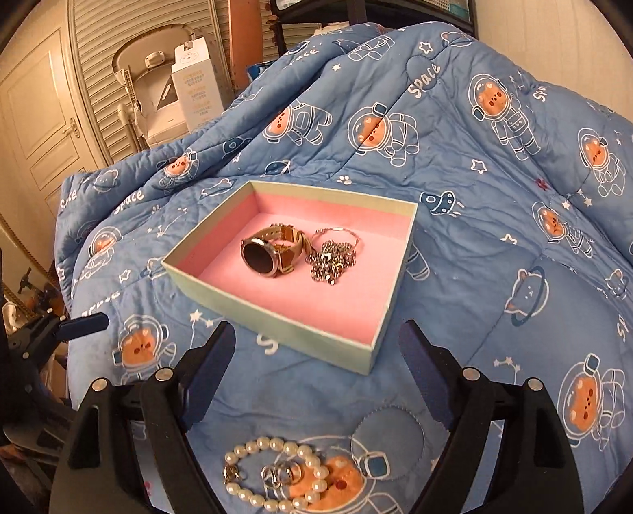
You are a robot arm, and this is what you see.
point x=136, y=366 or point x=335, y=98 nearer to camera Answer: Point x=136, y=366
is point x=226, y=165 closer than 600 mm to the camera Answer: Yes
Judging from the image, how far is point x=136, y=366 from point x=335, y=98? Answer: 409 mm
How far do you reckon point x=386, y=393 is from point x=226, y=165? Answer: 423 mm
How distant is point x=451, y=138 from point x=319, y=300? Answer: 295 mm
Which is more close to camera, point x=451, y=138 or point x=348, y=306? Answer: Point x=348, y=306
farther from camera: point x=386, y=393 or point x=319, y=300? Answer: Point x=319, y=300
